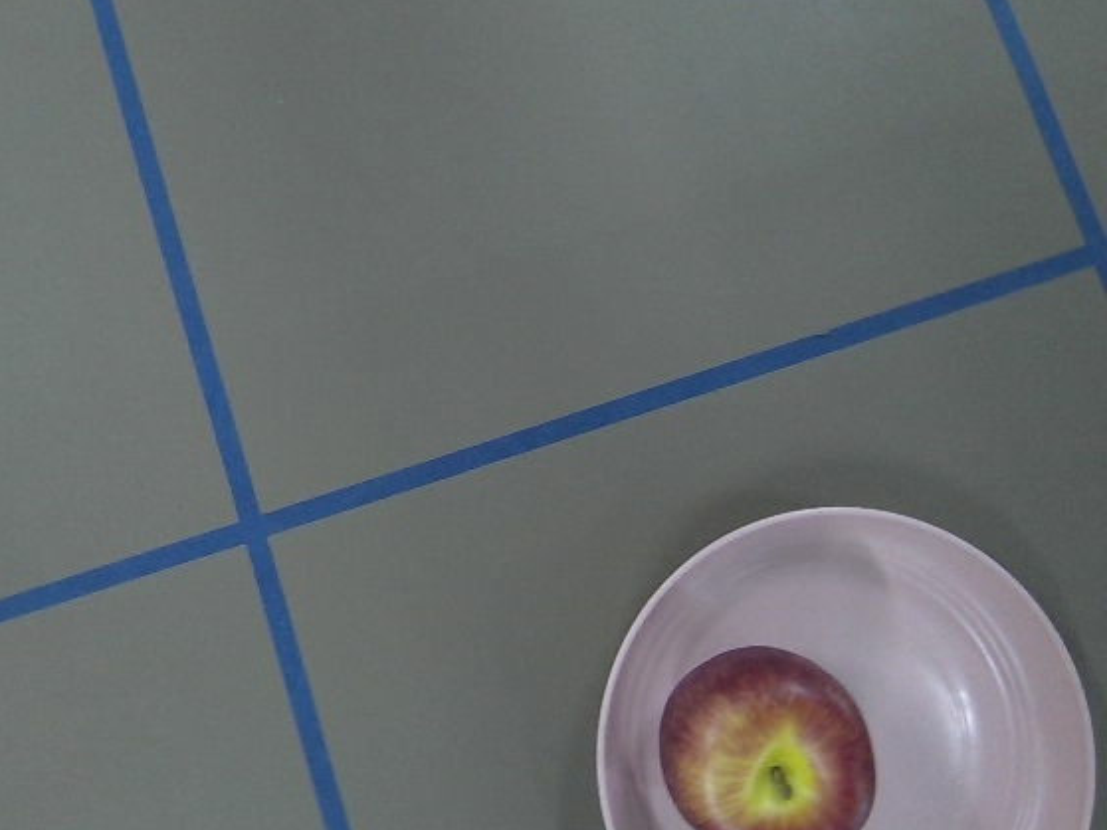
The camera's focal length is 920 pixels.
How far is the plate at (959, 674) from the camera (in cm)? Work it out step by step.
Real size ≈ 19.8 cm
Opposite edges: (601, 709), (1086, 709)
Size in pixels = 1086 - 601 = 485 px
Distance = focal length × real size / size in pixels = 920 × 19.8 / 485 = 37.6 cm
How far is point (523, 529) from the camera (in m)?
0.410
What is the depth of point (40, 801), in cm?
40.2
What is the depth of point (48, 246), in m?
0.429
